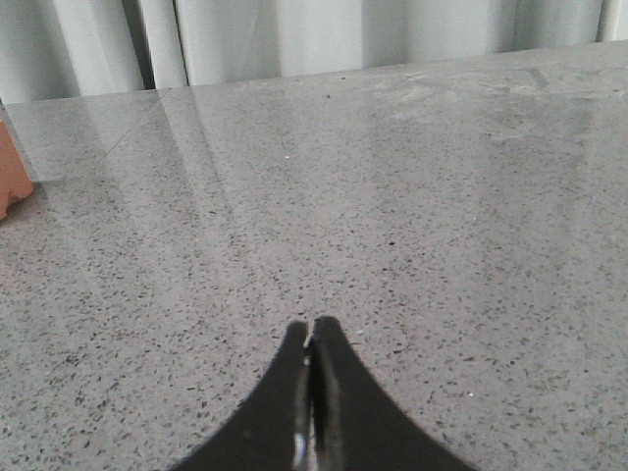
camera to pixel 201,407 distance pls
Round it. Roughly 19 cm.
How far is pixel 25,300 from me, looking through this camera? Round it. Its depth is about 26 cm.
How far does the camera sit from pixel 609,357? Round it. Roughly 19 cm.
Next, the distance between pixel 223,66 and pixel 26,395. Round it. 51 cm or so.
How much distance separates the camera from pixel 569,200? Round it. Approximately 29 cm.
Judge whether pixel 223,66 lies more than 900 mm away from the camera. no
